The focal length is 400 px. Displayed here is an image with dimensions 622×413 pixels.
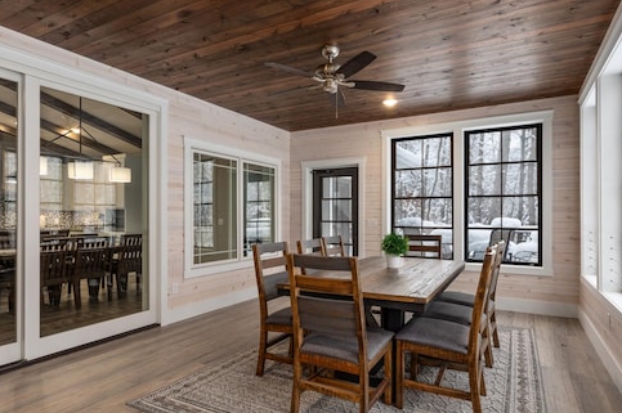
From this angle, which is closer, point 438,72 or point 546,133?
point 438,72

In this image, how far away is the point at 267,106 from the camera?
518 centimetres

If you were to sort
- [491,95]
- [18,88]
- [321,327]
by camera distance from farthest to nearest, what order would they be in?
[491,95] → [18,88] → [321,327]

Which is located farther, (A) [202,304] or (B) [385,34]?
(A) [202,304]

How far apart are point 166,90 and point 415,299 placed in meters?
3.68

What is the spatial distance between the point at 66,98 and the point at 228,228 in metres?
2.48

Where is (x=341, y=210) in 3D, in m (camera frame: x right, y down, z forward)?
(0.50, 0.07, 6.37)

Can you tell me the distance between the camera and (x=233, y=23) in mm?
3033

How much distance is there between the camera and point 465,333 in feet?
7.88

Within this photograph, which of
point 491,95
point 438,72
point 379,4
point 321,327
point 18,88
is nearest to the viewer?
point 321,327

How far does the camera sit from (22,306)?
3.23 meters

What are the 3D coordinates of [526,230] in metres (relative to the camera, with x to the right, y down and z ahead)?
(2.75, 0.32, 5.01)

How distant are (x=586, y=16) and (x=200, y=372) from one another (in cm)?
390

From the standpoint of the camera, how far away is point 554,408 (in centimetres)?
243

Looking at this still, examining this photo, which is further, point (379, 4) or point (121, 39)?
point (121, 39)

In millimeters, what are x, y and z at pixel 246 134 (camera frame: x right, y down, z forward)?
(-920, -1030, 5737)

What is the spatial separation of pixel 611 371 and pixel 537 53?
8.75 feet

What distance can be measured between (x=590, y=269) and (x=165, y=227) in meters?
4.68

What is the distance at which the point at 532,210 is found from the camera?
196 inches

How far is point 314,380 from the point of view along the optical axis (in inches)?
91.1

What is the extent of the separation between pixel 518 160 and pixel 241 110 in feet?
12.1

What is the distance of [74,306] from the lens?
3.68 meters

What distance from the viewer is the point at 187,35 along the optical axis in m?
3.24
